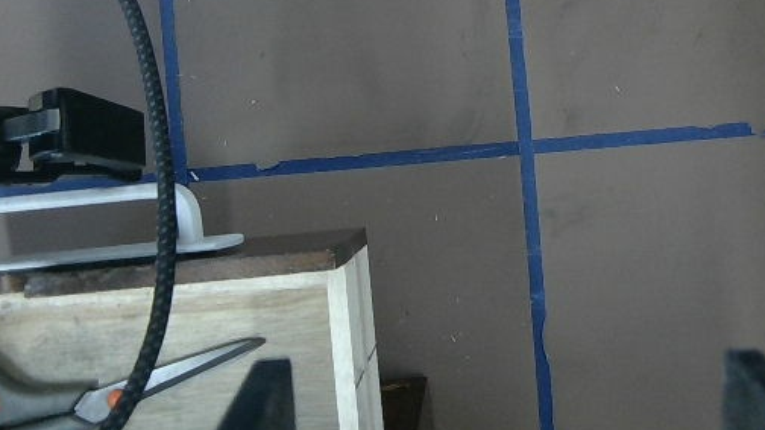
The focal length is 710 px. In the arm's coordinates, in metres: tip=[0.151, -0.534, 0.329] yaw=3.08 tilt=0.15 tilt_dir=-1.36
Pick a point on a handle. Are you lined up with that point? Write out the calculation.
Handle: at (14, 400)
Where the gripper would land: (492, 216)
Gap right in the picture ~ -0.263 m
Gap up in the picture ~ -0.084 m
Picture right, in the arm's axes = (cos(yaw), sin(yaw)) = (cos(3.08), sin(3.08)) = (-0.998, 0.062)
Picture up, in the arm's axes = (-sin(yaw), cos(yaw)) = (-0.062, -0.998)
Move = gap right * picture right + gap up * picture up = -0.263 * (-0.998, 0.062) + (-0.084) * (-0.062, -0.998) = (0.268, 0.068) m
Goal = tip + move = (0.151, -0.534) + (0.268, 0.068) = (0.419, -0.466) m
Length of the move = sqrt(0.268**2 + 0.068**2) = 0.276 m
Lined up (within 0.02 m)? 0.276 >= 0.02, so no
